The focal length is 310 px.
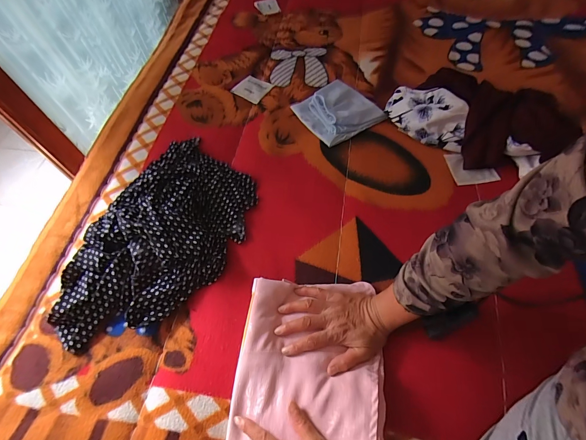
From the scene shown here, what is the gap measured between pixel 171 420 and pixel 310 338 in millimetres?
204

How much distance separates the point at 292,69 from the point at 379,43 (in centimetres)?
24.5

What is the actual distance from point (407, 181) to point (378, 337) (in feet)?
0.939

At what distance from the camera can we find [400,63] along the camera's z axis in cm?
73.4

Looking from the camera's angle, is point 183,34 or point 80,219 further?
point 183,34

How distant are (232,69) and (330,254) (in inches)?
21.05

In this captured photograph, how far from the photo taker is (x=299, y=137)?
0.629m

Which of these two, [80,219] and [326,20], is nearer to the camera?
[80,219]

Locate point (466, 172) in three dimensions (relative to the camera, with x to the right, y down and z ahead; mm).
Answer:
(323, -88, 570)

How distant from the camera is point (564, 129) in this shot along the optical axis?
0.527 m

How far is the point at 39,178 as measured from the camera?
1.240 meters

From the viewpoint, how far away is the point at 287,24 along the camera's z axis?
0.827 meters

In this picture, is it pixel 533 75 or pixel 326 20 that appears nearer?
pixel 533 75

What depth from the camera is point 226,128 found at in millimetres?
657

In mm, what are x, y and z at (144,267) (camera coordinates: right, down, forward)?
(-232, 75, 479)

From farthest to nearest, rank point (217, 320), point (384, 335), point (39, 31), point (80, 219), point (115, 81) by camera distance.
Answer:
1. point (115, 81)
2. point (39, 31)
3. point (80, 219)
4. point (217, 320)
5. point (384, 335)

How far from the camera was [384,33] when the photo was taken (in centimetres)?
79.9

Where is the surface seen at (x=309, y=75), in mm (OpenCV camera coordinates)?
(39, -342, 726)

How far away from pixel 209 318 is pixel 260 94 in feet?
1.640

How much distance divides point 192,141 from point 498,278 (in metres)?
0.564

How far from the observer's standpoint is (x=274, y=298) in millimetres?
448

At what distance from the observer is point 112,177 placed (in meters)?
0.603

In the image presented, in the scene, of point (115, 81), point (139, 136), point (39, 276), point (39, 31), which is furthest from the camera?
point (115, 81)
